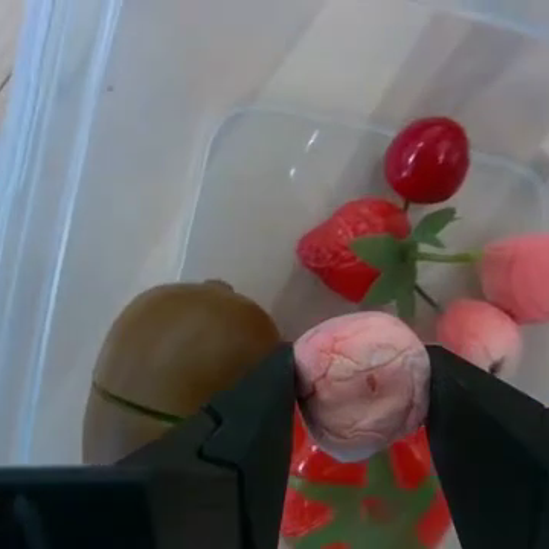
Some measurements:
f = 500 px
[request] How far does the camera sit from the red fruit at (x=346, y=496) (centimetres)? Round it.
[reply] 13cm
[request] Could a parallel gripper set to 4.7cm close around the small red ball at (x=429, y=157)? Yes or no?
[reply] yes
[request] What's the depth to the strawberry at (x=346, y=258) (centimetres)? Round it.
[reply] 15cm
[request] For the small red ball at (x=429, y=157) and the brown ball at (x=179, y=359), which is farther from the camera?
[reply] the small red ball
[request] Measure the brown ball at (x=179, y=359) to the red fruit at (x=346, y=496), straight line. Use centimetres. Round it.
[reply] 6cm
